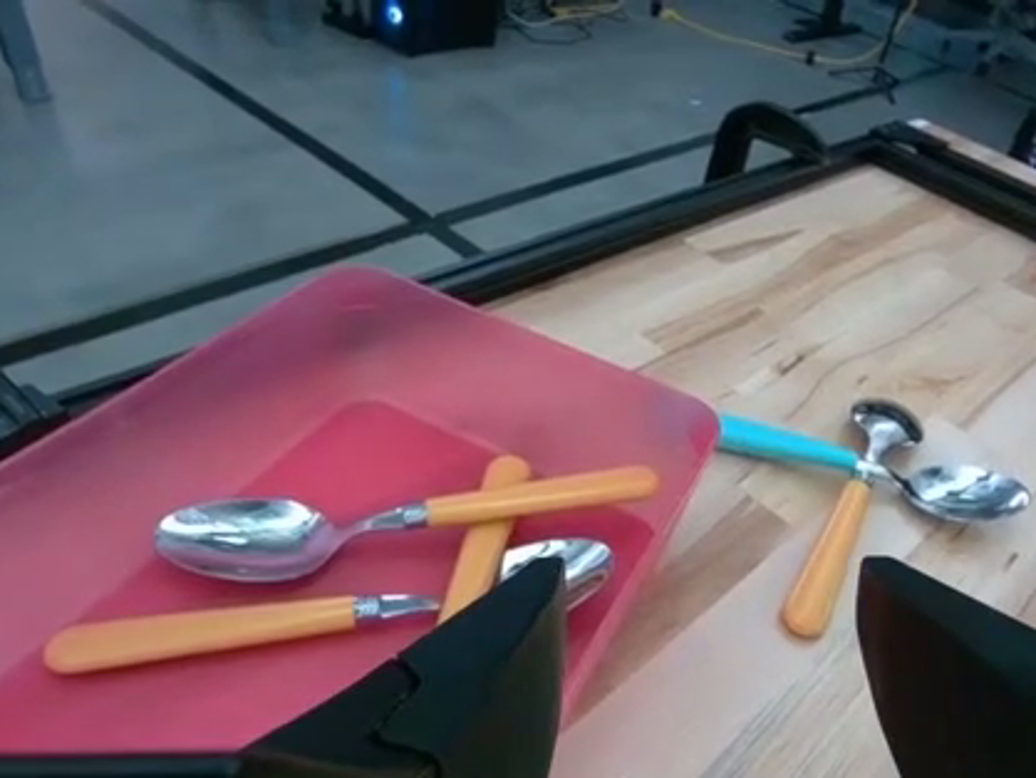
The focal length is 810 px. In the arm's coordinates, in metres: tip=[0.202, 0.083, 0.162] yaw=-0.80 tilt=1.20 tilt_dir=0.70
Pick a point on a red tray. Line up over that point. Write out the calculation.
Red tray: at (137, 424)
Spot straight below the gripper: below the picture
Offset right in the picture ≈ -0.168 m
Offset up in the picture ≈ 0.150 m
Picture right, in the arm's axes = (cos(yaw), sin(yaw)) = (cos(-0.80), sin(-0.80)) = (0.697, -0.717)
Picture up, in the arm's axes = (-sin(yaw), cos(yaw)) = (0.717, 0.697)
Move = offset right × picture right + offset up × picture up = -0.168 × (0.697, -0.717) + 0.150 × (0.717, 0.697) = (-0.010, 0.225) m
New position = tip + move = (0.202, 0.083) + (-0.010, 0.225) = (0.192, 0.308) m
Distance to move = √((-0.010)² + 0.225²) = 0.225 m
Lined up to begin with (within 0.02 m)? 0.225 ≥ 0.02, so no
